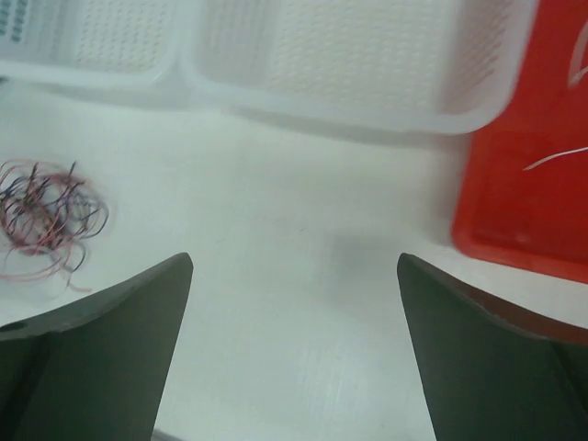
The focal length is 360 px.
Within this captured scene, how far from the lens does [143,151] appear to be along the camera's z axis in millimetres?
435

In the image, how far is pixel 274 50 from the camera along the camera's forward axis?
399mm

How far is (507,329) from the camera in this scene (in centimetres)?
7.5

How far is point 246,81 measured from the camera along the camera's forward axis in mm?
376

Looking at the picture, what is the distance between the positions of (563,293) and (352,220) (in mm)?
203

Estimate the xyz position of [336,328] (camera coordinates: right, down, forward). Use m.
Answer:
(0.043, 0.106, 0.367)

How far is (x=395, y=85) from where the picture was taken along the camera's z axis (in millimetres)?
368

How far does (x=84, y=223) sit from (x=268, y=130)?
260 mm

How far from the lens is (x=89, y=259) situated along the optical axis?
441 mm

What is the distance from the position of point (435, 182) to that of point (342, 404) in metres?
0.242

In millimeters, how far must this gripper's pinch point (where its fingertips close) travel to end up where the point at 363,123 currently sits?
164

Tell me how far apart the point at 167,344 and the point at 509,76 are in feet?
0.907

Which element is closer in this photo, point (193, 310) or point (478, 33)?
point (478, 33)

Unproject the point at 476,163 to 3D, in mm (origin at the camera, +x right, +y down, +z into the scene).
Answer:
(142, -49, 278)

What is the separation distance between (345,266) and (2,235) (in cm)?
45.8

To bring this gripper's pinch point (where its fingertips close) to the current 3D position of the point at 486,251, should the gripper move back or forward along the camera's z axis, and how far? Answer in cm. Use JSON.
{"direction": "forward", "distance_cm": 12.0}

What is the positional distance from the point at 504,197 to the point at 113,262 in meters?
0.435

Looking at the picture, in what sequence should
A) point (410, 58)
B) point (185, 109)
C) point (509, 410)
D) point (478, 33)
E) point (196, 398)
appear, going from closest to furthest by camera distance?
1. point (509, 410)
2. point (478, 33)
3. point (410, 58)
4. point (196, 398)
5. point (185, 109)

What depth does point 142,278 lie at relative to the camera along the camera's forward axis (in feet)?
0.369

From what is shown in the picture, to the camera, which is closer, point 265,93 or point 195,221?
point 265,93

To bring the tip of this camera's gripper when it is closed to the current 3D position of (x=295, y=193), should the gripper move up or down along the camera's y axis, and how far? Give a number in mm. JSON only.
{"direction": "up", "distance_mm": 52}

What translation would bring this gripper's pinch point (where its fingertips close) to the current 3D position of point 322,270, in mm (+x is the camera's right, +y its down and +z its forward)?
(29, 30, 225)

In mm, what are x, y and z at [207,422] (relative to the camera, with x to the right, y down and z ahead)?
(-97, 217, 392)

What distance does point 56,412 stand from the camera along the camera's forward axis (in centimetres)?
7.0

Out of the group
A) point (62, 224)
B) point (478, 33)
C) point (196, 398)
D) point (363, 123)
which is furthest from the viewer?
point (62, 224)

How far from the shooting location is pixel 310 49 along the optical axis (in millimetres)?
391

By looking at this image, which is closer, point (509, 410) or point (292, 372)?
point (509, 410)
